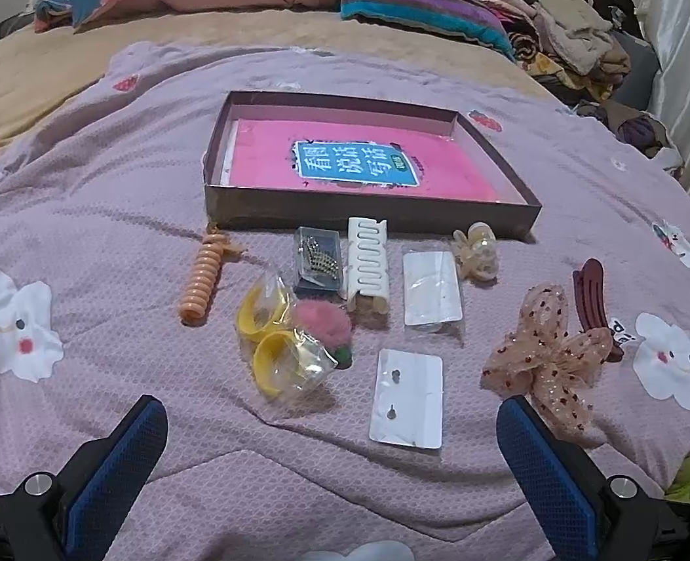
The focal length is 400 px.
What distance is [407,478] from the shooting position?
0.662ft

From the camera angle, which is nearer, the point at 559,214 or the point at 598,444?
the point at 598,444

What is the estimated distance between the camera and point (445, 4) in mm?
1088

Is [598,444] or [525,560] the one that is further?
[598,444]

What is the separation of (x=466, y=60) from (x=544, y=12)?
1.046 metres

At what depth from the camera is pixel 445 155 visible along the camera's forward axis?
47.0 centimetres

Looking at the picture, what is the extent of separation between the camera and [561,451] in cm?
8.0

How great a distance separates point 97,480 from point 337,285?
0.221 m

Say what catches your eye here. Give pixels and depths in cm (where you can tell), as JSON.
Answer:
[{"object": "purple quilt", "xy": [68, 214], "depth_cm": 29.0}, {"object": "earring card", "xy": [409, 401], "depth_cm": 22.0}, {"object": "shallow brown box", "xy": [369, 211]}, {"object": "beige dotted bow", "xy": [553, 362], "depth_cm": 24.4}, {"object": "white comb clip", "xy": [366, 260], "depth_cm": 26.8}, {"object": "pink pompom", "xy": [327, 326], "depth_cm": 23.2}]

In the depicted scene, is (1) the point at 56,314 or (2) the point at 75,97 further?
(2) the point at 75,97

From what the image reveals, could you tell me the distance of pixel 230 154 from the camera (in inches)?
15.61

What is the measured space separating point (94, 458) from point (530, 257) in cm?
36.8

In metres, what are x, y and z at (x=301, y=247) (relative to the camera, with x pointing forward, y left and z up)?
(0.281, 0.031, 0.023)

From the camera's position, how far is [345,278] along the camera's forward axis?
29.4cm

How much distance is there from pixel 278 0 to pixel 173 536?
1458 mm

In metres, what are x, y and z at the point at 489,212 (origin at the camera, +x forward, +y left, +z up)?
(0.339, -0.128, 0.061)

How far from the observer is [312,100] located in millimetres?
466

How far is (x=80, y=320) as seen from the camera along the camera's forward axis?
22.9 centimetres
